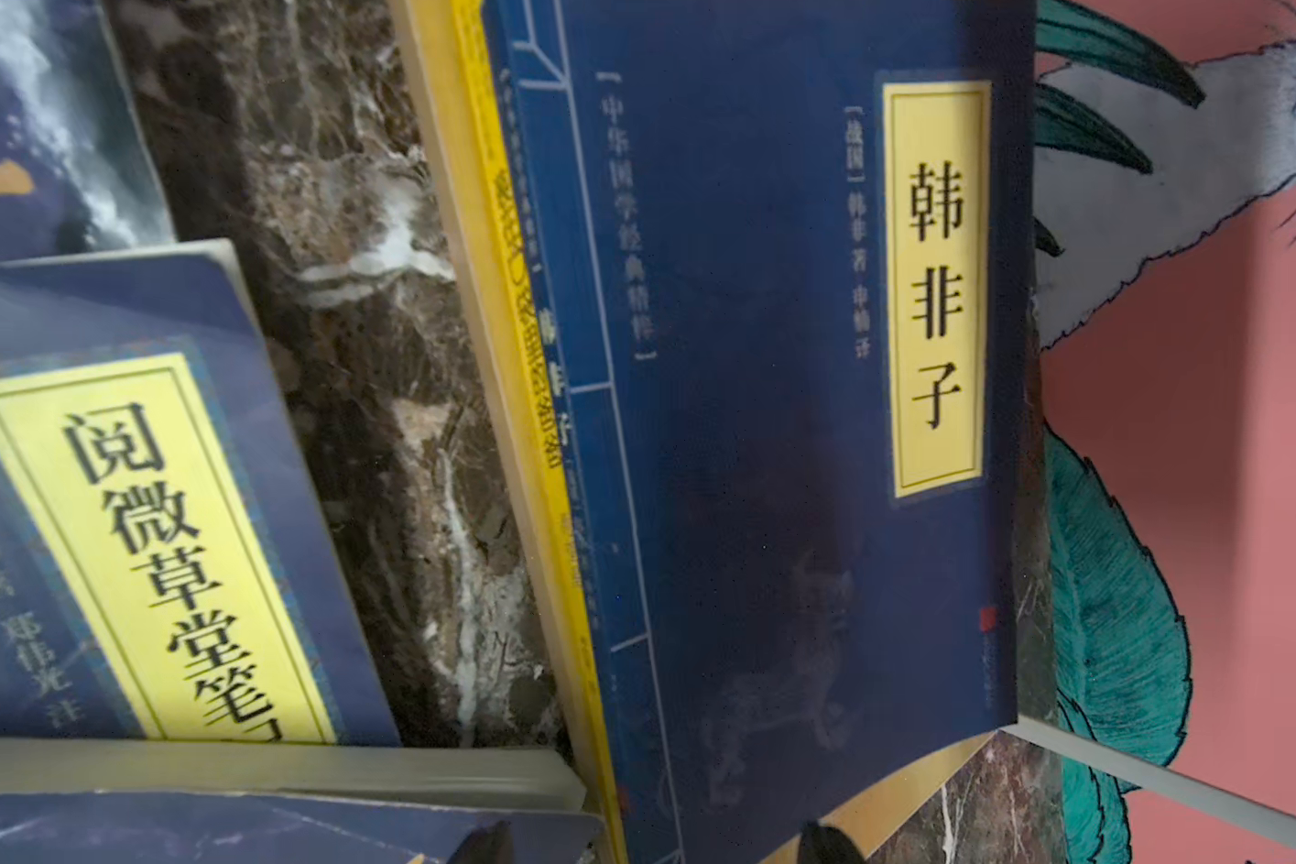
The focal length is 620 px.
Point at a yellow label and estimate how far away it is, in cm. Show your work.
Pixel: (100, 434)
Edges: (71, 368), (221, 739)
Size in the image = √((221 - 71)² + (739 - 368)²) = 400 px
Physical size ≈ 7.3 cm
Depth = focal length × physical size / size in the image = 620 × 7.3 / 400 = 11.3 cm
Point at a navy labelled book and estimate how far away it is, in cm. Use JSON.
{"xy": [771, 152], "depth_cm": 12.9}
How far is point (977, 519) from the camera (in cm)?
17.4
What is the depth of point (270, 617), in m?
0.127
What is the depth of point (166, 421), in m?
0.107
